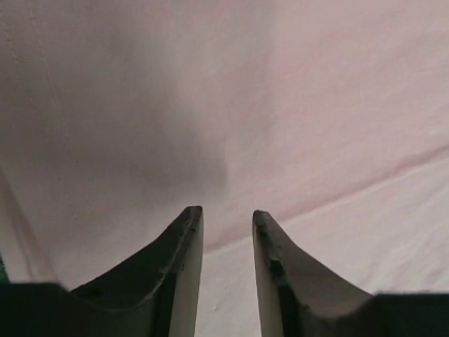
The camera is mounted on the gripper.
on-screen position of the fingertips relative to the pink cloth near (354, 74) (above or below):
Below
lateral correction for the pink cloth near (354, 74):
Right
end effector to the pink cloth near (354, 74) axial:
5.8 centimetres
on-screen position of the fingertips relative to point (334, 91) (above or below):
Below
